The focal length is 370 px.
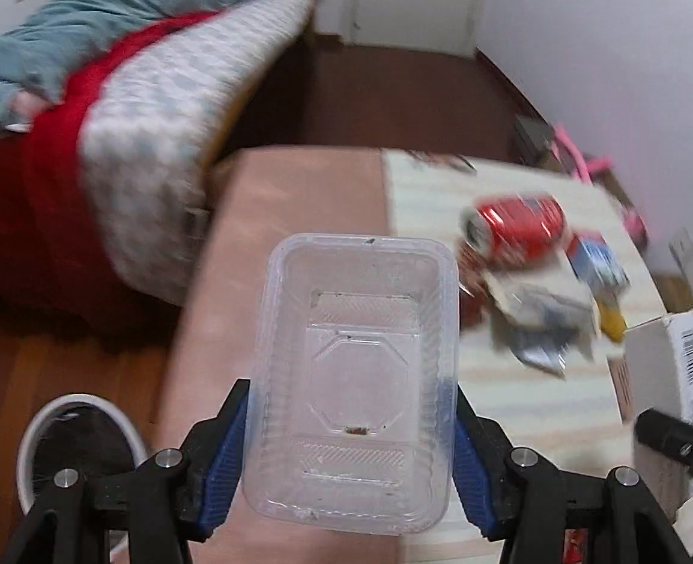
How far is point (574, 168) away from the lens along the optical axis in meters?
0.981

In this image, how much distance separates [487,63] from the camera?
1.910m

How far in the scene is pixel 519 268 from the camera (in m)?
0.369

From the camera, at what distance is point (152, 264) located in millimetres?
552

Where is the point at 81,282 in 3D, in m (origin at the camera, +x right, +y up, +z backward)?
(-0.509, 0.002, -0.575)

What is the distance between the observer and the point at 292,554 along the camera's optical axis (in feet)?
0.665

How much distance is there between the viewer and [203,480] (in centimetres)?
6.9

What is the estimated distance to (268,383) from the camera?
0.111 m

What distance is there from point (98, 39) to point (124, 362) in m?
0.872

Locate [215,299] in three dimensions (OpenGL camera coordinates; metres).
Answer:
(-0.122, -0.016, -0.329)

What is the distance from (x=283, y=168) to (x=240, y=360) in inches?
10.44

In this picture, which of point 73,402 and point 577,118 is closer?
point 73,402

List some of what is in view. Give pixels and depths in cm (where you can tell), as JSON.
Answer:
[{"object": "clear plastic tray", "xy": [350, 385]}, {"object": "white bin", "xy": [41, 416], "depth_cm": 37.9}]

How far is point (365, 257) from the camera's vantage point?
12.5 cm

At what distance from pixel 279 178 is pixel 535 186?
13.97 inches

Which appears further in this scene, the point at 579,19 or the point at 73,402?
the point at 579,19

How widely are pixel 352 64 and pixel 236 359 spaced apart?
199.3 cm

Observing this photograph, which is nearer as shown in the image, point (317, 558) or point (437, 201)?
point (317, 558)
